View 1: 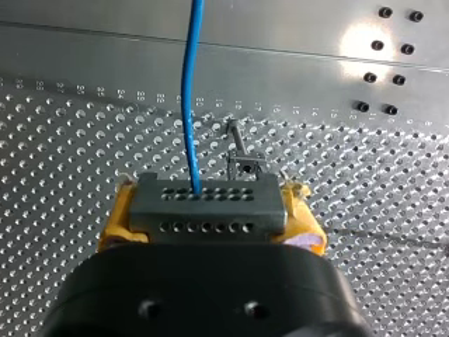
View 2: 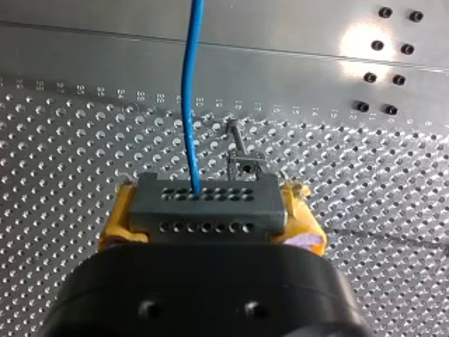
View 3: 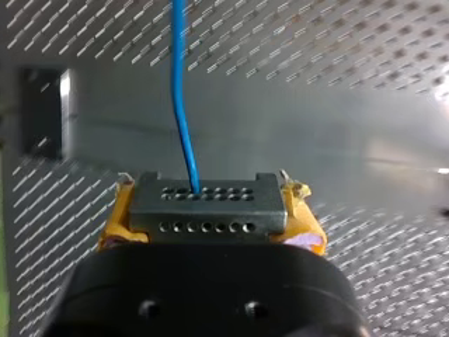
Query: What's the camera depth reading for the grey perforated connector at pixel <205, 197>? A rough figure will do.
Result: roughly 119 millimeters
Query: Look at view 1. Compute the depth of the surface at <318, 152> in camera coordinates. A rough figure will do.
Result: roughly 458 millimeters
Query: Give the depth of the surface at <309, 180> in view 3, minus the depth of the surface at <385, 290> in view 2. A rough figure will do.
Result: -84 millimeters
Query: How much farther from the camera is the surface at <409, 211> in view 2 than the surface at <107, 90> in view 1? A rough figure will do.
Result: 70 millimeters
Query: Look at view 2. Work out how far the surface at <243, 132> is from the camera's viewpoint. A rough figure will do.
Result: roughly 445 millimeters
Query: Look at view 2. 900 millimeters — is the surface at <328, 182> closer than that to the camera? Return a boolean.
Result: true
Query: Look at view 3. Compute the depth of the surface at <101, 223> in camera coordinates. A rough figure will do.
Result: roughly 495 millimeters
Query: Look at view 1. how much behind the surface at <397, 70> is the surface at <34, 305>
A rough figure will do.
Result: roughly 78 millimeters
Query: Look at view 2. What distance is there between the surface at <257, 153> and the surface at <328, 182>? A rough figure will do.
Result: roughly 90 millimeters
